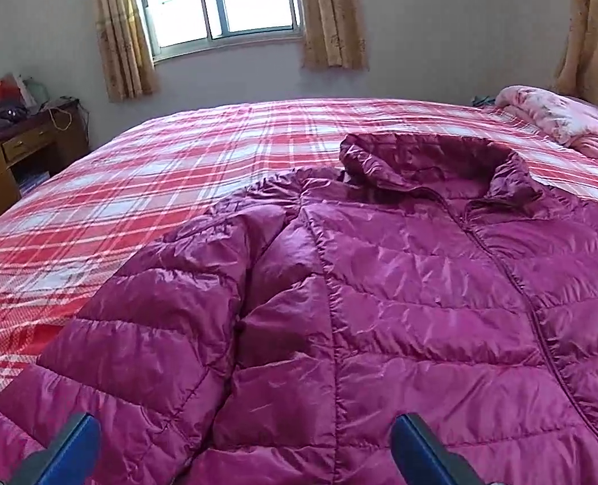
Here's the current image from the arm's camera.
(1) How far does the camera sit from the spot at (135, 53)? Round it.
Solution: The spot at (135, 53) sits about 181 centimetres away.
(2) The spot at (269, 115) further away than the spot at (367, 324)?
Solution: yes
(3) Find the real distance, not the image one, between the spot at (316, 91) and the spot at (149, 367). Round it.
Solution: The distance is about 215 centimetres.
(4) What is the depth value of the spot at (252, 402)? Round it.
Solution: 14 centimetres, roughly.
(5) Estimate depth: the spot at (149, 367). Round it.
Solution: Roughly 16 centimetres from the viewpoint.
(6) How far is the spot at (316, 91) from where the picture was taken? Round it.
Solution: 204 centimetres, roughly.
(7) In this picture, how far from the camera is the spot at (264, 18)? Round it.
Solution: 191 centimetres, roughly.
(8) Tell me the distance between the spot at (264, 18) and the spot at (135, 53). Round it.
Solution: About 82 centimetres apart.
